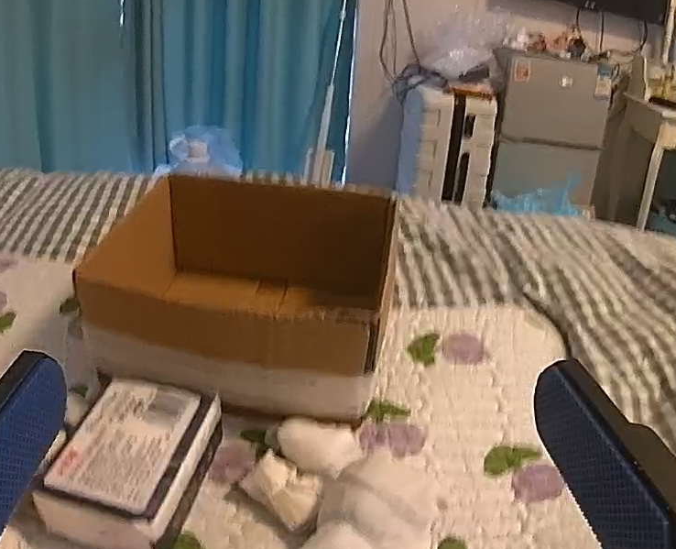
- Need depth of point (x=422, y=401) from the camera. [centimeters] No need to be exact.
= 45
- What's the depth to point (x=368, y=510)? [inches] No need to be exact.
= 12
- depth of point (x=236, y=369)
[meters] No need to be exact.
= 0.38
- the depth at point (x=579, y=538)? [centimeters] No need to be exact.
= 33
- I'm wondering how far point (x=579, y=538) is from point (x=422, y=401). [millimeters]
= 170
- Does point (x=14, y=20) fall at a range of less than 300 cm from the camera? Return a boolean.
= true
